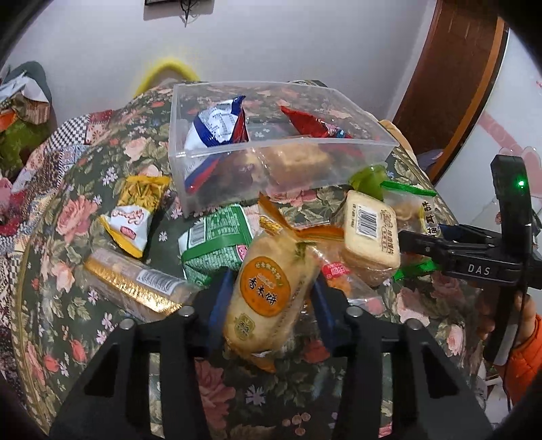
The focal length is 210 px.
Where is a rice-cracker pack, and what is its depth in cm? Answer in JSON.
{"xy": [267, 298], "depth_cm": 9.7}
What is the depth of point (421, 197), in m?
0.185
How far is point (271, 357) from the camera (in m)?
0.103
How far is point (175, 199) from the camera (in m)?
0.202
